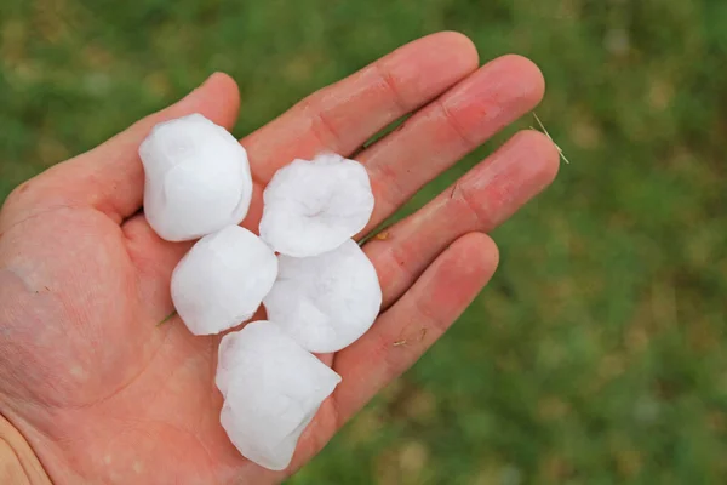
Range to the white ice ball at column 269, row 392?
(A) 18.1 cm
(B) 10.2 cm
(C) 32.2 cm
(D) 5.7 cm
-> (C) 32.2 cm
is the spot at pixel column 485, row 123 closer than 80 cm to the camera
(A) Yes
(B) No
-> (A) Yes
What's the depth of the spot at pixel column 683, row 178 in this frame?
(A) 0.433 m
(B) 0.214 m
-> (A) 0.433 m
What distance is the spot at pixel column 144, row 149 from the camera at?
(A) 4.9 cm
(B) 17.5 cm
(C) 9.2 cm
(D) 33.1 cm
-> (D) 33.1 cm
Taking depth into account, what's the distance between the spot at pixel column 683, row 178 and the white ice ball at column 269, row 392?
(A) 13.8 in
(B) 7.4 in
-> (B) 7.4 in
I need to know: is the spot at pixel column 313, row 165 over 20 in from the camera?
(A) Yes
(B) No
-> (B) No
